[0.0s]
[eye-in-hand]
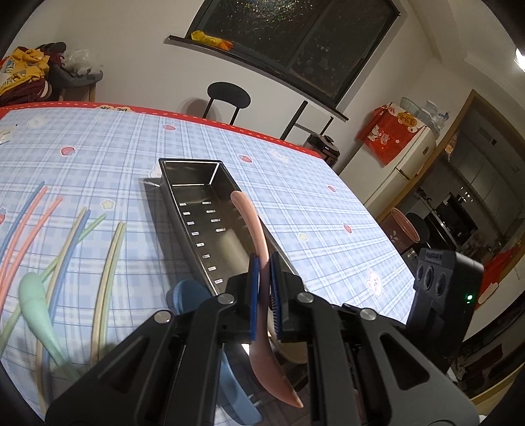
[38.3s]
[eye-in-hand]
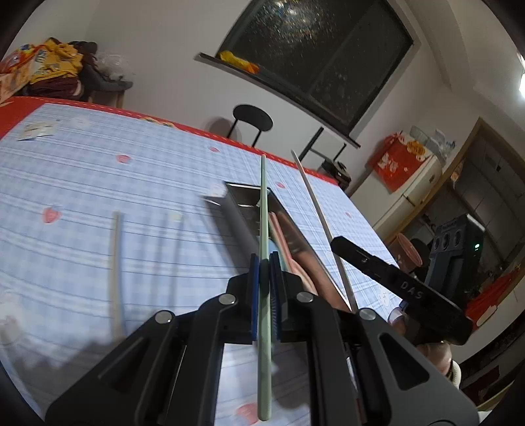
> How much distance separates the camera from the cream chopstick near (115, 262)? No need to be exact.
about 16 centimetres
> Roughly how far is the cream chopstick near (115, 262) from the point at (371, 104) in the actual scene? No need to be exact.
about 209 centimetres
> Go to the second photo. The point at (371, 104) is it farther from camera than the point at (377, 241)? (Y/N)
Y
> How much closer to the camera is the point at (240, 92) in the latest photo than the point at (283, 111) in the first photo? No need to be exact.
26 centimetres
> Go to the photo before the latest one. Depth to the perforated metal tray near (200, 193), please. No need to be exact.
about 28 centimetres
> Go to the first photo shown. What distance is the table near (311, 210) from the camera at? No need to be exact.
about 40 centimetres
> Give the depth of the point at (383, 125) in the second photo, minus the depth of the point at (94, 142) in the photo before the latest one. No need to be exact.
139 centimetres
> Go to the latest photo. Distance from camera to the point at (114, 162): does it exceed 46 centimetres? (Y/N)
N
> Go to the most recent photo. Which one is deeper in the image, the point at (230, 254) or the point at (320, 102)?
the point at (320, 102)
